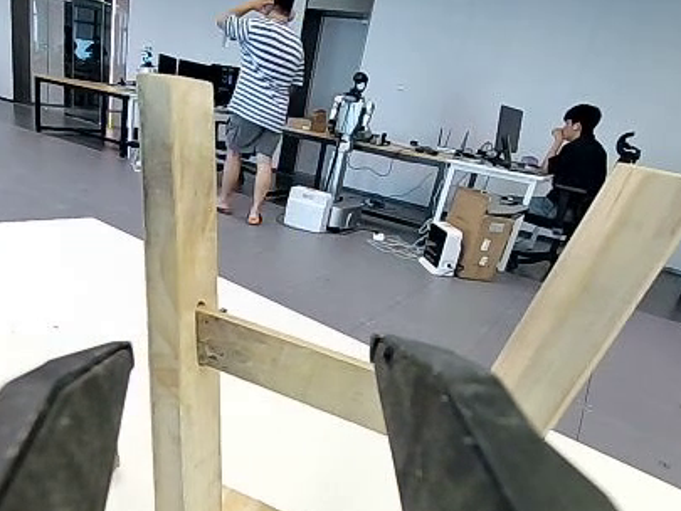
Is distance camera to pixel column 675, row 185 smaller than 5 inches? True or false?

False.

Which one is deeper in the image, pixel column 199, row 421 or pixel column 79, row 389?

Pixel column 199, row 421, I'd say.

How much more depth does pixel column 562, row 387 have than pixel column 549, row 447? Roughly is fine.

Around 4 inches deeper.

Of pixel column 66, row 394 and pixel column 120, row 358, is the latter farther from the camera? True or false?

True.

